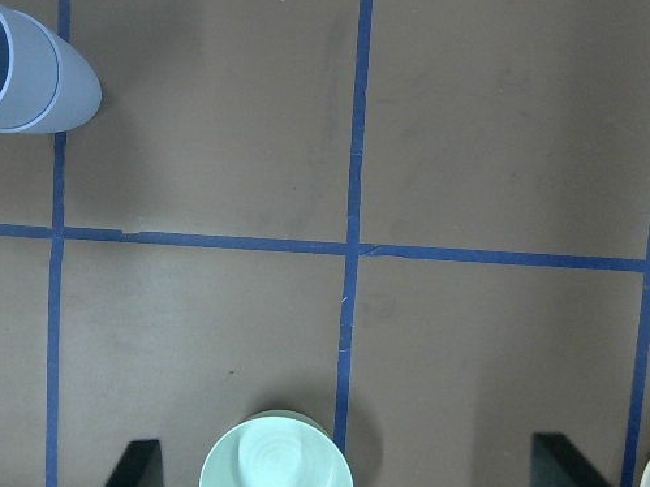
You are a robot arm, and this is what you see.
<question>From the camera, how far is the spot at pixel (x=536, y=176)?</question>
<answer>around 0.484 m</answer>
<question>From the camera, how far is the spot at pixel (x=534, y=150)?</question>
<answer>around 0.482 m</answer>
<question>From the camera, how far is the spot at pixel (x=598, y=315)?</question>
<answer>around 0.494 m</answer>
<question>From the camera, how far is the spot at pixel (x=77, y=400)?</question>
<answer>around 0.509 m</answer>
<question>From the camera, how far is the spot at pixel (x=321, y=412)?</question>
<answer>around 0.506 m</answer>
